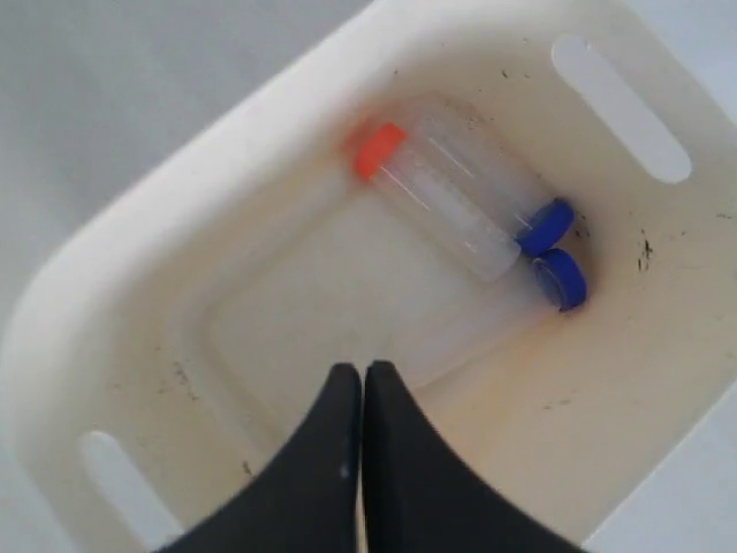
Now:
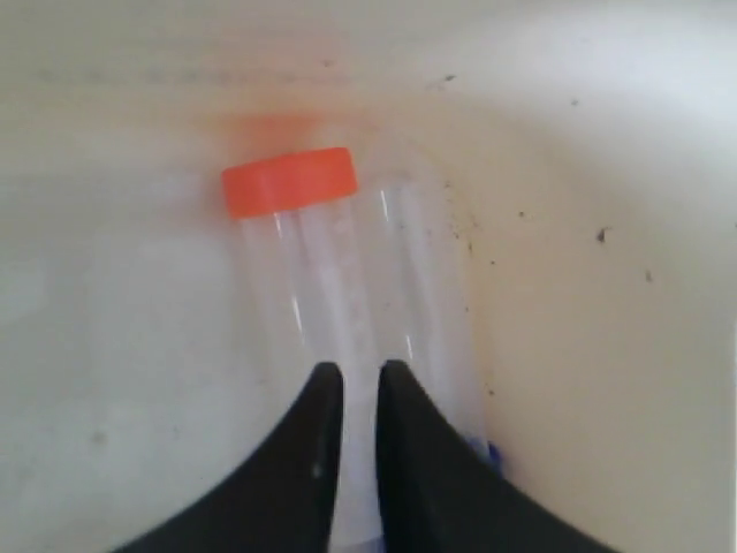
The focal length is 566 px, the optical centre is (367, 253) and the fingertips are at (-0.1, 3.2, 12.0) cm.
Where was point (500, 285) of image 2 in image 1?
[502, 125]
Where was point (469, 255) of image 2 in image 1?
[482, 123]
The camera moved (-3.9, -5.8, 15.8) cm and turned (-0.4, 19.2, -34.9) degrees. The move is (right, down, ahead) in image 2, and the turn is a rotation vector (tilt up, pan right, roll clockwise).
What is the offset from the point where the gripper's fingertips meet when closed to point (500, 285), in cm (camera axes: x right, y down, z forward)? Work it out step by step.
In image 1: (502, 125)
Lens distortion: small
With the camera's turn undone = (502, 125) rotated by (0.4, -19.2, 34.9) degrees = (369, 168)
Disparity in x = 369 - 500 = -131 px
Pixels from centre = 369 - 367 = 2 px
Depth = (focal length * move right - pixels from centre * move ahead) / disparity = (566 * (-3.9) - 2 * 15.8) / (-131) = (-2207.4 - 31.6) / (-131) = -2239 / (-131) = 17.1 cm
Right of the camera = (x - centre x) * depth / focal length = (500 - 367) * 17.1 / 566 = 4.0 cm
Down from the camera = (y - centre y) * depth / focal length = (285 - 253) * 17.1 / 566 = 1.0 cm
From the fingertips = (right, down, depth) - fingertips = (4.0, 1.0, 17.1) - (-0.1, 3.2, 12.0) = (4.1, -2.2, 5.1) cm
Between the fingers? no
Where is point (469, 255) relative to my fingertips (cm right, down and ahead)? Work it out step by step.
In image 1: (482, 123)
Lens distortion: small
With the camera's turn undone = (482, 123) rotated by (0.4, -19.2, 34.9) degrees = (355, 154)
Disparity in x = 355 - 469 = -114 px
Pixels from centre = 355 - 367 = -12 px
Depth = (focal length * move right - pixels from centre * move ahead) / disparity = (566 * (-3.9) - (-12) * 15.8) / (-114) = (-2207.4 - (-189.6)) / (-114) = -2017.8 / (-114) = 17.7 cm
Right of the camera = (x - centre x) * depth / focal length = (469 - 367) * 17.7 / 566 = 3.2 cm
Down from the camera = (y - centre y) * depth / focal length = (255 - 253) * 17.7 / 566 = 0.1 cm
From the fingertips = (right, down, depth) - fingertips = (3.2, 0.1, 17.7) - (-0.1, 3.2, 12.0) = (3.3, -3.1, 5.7) cm
Between the fingers? no
